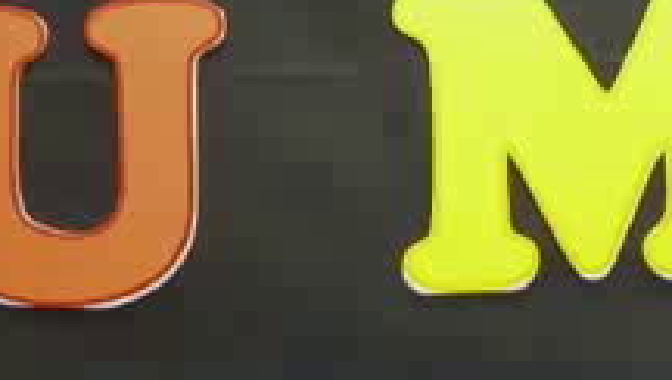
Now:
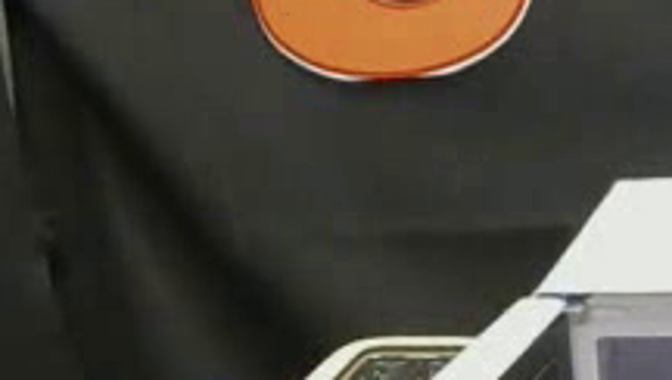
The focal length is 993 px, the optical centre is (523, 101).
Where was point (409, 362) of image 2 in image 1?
out of view
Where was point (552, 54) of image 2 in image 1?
[213, 294]
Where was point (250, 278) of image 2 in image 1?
out of view
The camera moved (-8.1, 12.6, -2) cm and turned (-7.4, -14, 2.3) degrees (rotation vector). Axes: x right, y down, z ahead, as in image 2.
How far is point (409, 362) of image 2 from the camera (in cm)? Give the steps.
Match in image 1: out of view, so can't triangulate
Depth by eye ≈ 59.0 cm
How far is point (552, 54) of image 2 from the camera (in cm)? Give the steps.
Match in image 1: (213, 294)
Lens distortion: too large to triangulate
Depth by eye ≈ 83.6 cm
